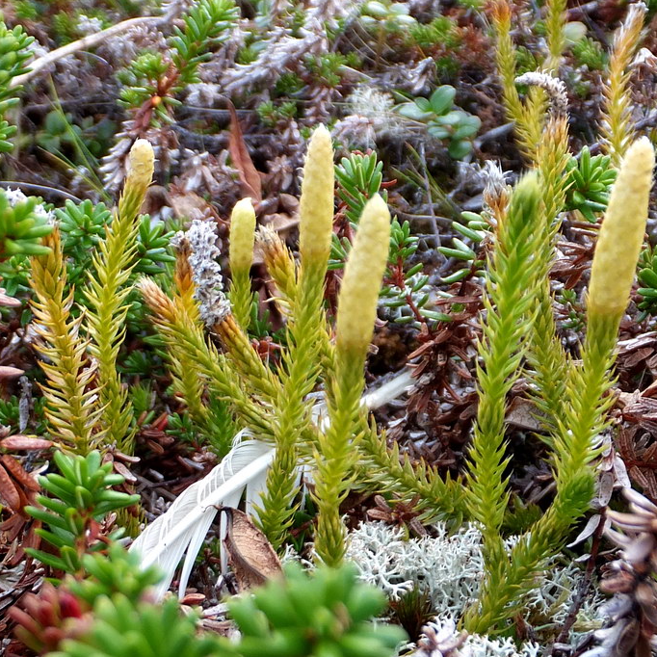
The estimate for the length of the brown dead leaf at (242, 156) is 19 millimeters.
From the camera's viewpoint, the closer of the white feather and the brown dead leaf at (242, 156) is the white feather.
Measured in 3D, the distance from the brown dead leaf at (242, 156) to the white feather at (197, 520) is 85 millimeters.
